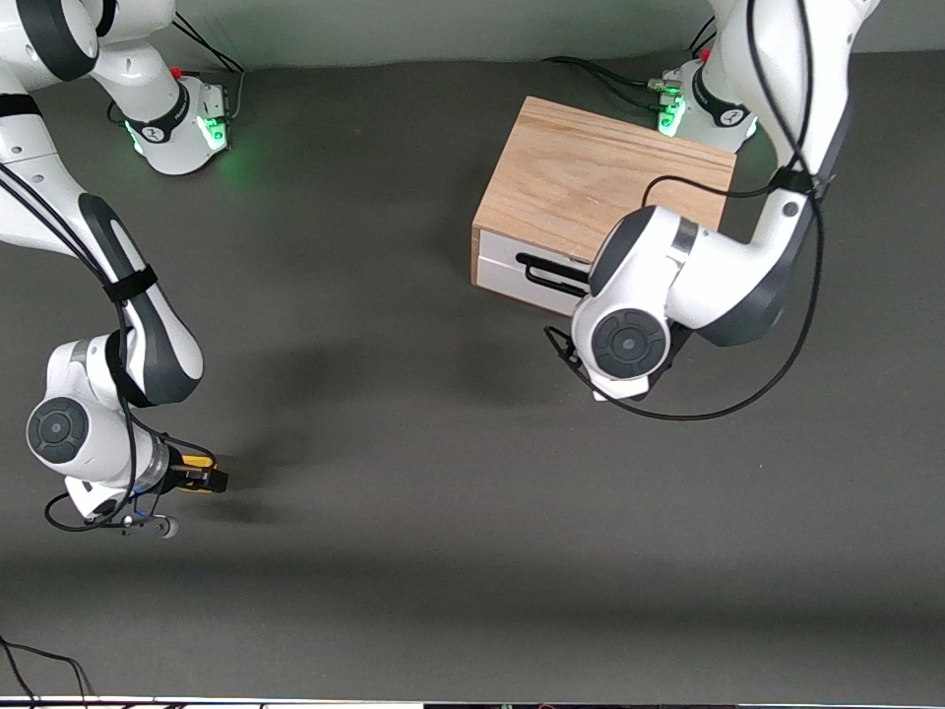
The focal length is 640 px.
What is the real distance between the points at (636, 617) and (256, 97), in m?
1.192
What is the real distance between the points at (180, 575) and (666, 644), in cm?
74.1
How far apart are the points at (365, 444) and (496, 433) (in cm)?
21.8
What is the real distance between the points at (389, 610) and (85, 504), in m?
0.455
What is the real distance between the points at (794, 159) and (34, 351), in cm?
119.5
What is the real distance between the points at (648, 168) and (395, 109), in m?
0.548
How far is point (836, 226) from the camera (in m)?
1.166
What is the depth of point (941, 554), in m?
0.961
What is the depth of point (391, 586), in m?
0.987
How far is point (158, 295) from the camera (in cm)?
75.3
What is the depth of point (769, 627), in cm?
94.0
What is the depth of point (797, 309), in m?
1.111
